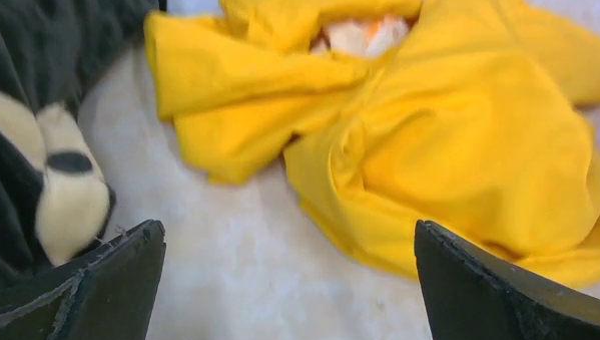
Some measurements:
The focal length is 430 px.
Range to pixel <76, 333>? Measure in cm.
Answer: It's 8.7cm away.
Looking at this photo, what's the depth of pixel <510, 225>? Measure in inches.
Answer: The camera is 11.9in from pixel <510, 225>.
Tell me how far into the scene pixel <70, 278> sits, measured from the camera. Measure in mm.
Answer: Roughly 90mm from the viewpoint.
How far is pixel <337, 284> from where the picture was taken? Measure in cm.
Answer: About 32.8cm from the camera.
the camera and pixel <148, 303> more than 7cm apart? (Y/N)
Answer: Y
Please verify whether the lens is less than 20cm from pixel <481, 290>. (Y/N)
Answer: Y
